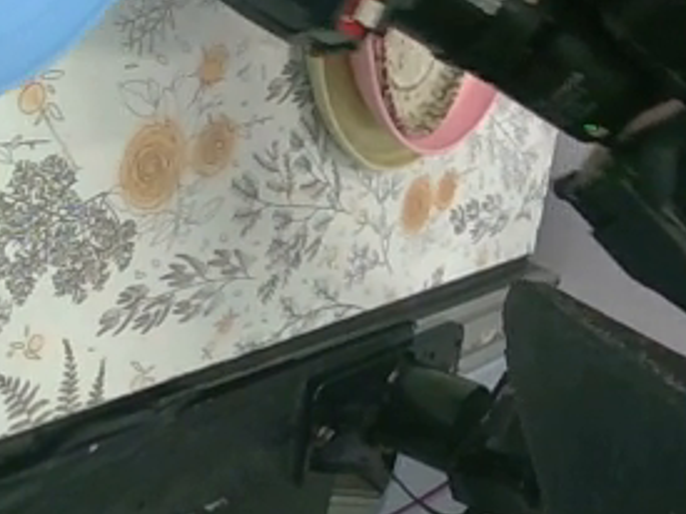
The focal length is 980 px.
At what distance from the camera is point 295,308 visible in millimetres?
553

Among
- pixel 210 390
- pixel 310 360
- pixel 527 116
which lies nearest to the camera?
pixel 210 390

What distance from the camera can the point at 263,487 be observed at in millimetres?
576

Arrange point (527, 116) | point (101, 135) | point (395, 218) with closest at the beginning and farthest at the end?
point (101, 135), point (395, 218), point (527, 116)

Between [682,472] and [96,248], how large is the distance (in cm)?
33.6

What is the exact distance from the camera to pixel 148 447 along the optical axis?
476mm

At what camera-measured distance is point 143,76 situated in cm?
40.0

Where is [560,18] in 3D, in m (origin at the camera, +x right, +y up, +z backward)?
(0.076, 0.084, -0.351)

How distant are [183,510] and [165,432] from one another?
5.3cm

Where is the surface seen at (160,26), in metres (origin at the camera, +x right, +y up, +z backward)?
(-0.077, 0.097, -0.401)

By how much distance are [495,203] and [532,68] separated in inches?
15.79

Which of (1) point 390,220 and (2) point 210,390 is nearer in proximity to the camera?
(2) point 210,390

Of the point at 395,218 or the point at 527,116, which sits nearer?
the point at 395,218

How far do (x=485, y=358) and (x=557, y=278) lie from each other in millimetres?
125

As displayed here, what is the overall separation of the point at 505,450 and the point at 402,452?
83 millimetres

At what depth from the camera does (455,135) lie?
57.7cm

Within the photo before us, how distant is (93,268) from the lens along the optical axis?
407mm

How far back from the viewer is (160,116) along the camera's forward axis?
1.364 feet

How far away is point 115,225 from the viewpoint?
411 millimetres

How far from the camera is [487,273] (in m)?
0.783

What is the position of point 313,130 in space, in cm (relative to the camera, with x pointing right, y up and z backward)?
(-1.7, 6.7, -51.9)

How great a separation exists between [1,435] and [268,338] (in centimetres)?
18.0
